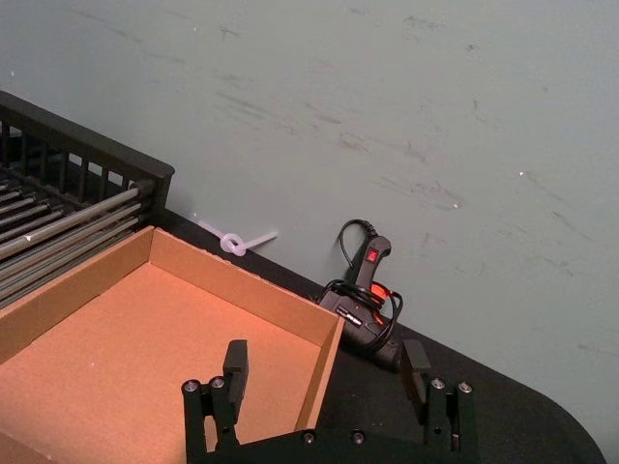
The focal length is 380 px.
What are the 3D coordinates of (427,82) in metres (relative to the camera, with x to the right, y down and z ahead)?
(0.104, -0.139, 0.339)

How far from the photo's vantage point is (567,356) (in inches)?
15.28

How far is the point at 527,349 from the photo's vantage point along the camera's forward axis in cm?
39.9

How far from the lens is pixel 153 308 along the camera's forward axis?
0.328m

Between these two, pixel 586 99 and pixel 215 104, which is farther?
pixel 215 104

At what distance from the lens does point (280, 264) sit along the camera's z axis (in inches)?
18.00

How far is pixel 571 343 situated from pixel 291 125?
361mm

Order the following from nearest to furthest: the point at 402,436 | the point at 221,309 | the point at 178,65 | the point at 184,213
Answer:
the point at 402,436
the point at 221,309
the point at 178,65
the point at 184,213

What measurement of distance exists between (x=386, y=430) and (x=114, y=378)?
0.683 feet

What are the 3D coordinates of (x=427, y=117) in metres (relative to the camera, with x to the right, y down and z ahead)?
(0.106, -0.111, 0.350)

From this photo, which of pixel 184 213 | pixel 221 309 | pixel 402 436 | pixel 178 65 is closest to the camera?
pixel 402 436

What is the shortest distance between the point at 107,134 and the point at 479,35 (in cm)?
42.2

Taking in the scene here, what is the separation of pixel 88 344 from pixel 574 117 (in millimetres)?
424

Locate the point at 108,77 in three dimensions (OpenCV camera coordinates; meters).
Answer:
(-0.235, -0.186, 0.438)

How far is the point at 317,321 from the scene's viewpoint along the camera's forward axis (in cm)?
34.9

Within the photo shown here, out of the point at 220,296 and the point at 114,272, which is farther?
the point at 220,296

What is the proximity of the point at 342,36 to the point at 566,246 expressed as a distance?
0.285m

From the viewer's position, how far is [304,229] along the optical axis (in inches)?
16.93

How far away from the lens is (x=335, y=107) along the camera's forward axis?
0.372 m

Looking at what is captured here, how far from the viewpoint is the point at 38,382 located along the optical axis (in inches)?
9.49

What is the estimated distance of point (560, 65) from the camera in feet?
1.002

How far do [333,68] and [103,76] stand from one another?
0.907ft
